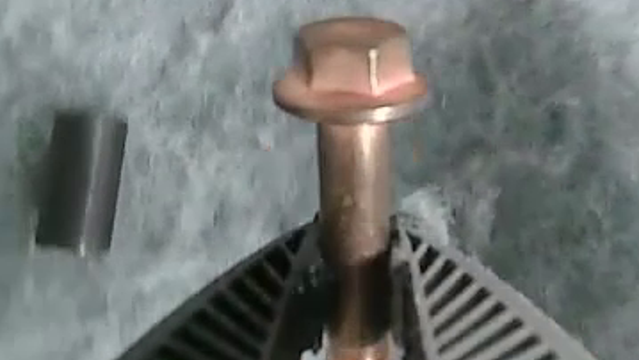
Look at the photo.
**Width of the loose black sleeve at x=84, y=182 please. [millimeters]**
20 millimetres

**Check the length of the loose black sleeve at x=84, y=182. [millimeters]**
39 millimetres

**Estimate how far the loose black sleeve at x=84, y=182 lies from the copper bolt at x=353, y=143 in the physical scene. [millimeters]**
131 millimetres

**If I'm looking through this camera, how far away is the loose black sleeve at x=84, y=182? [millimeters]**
220 millimetres

